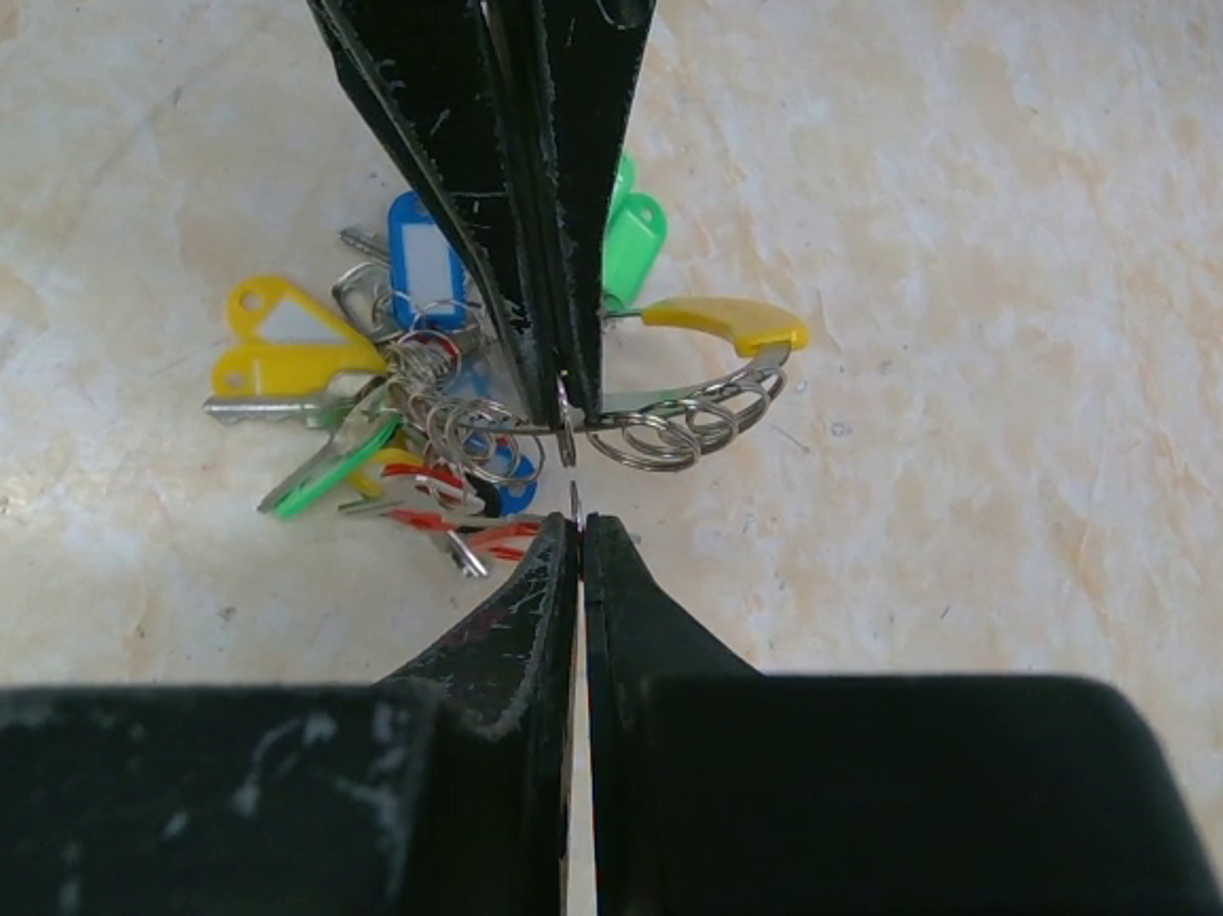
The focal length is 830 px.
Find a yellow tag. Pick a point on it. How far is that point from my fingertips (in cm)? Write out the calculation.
Where the fingertips would meet: pixel (588, 532), depth ≈ 14.9 cm
Yellow tag: pixel (254, 369), depth ≈ 23.9 cm
Forward = object depth − fingertip depth = 23.9 − 14.9 = 9.0 cm
Right of the fingertips ≈ -9.9 cm
Down from the fingertips ≈ -3.5 cm
Distance = √(forward² + right² + down²) = √(9.0² + (-9.9)² + (-3.5)²) = 13.8 cm
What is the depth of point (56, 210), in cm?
22.5
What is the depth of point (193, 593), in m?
0.227
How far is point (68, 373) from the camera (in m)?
0.221
